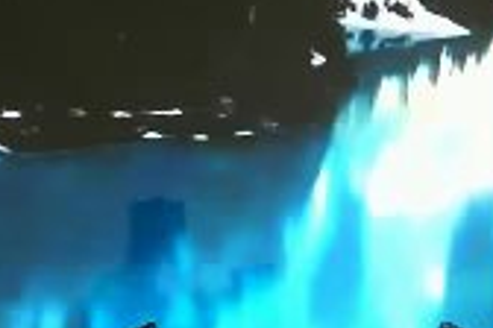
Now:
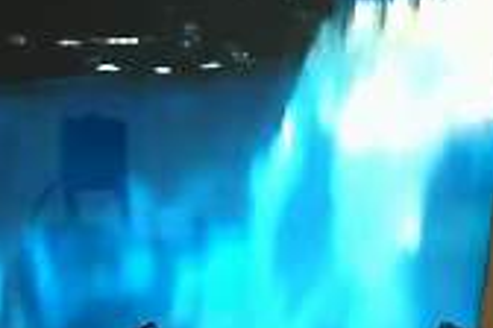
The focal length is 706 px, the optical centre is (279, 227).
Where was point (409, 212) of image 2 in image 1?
[433, 269]
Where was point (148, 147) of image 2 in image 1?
[194, 207]
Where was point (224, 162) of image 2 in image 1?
[262, 221]
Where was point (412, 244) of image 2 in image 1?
[437, 297]
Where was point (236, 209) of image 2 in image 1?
[272, 263]
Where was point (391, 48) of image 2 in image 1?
[414, 120]
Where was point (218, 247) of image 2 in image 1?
[256, 298]
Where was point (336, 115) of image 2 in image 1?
[364, 181]
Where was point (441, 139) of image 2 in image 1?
[462, 201]
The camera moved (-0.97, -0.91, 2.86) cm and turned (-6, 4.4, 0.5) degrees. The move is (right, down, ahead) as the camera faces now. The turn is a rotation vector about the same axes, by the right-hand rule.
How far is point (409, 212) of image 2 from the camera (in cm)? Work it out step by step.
Match in image 1: (433, 269)
Lens distortion: small
Without the rotation = (433, 269) rotated by (6, -4.4, -0.5) degrees = (377, 194)
Parallax in x = 377 - 409 = -32 px
Pixels from centre = 377 - 279 = 98 px
Depth = (focal length * move right - pixels from centre * move ahead) / parallax = (706 * (-0.97) - 98 * 2.86) / (-32) = (-684.82 - 280.28) / (-32) = -965.1 / (-32) = 30.2 cm
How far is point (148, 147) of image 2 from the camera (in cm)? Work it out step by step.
Match in image 1: (194, 207)
Lens distortion: small
Without the rotation = (194, 207) rotated by (6, -4.4, -0.5) degrees = (137, 133)
Parallax in y = 133 - 147 = -14 px
Pixels from centre = 133 - 227 = -94 px
Depth = (focal length * move down - pixels from centre * move ahead) / parallax = (706 * (-0.91) - (-94) * 2.86) / (-14) = (-642.46 - (-268.84)) / (-14) = -373.62 / (-14) = 26.7 cm
